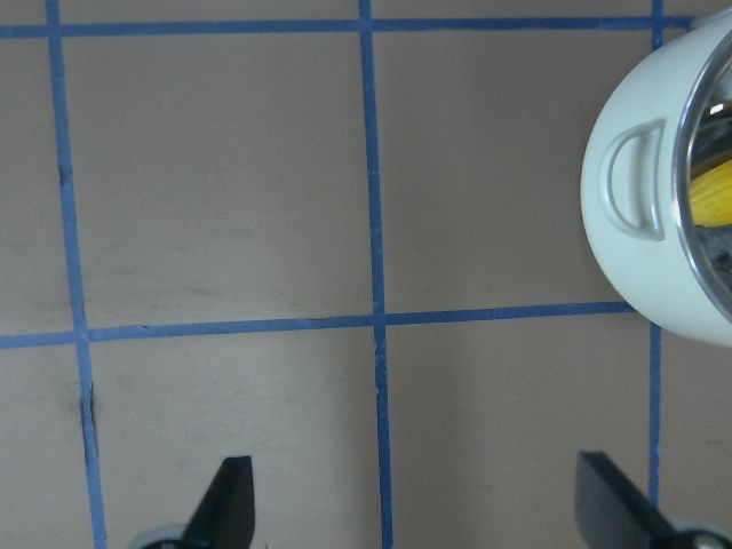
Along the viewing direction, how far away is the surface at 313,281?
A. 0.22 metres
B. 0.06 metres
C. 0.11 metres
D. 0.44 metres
D. 0.44 metres
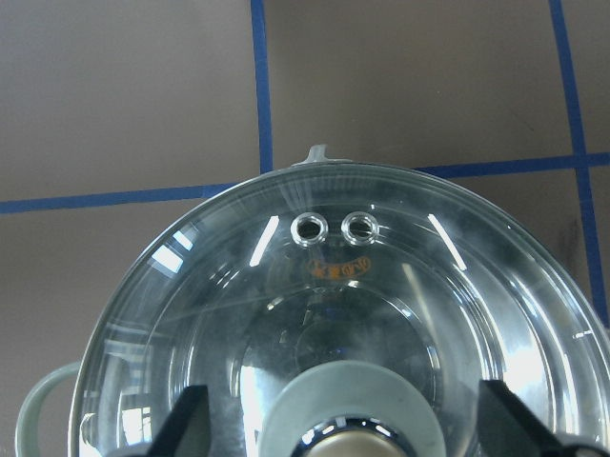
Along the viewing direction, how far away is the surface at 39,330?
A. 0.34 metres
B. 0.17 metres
A. 0.34 metres
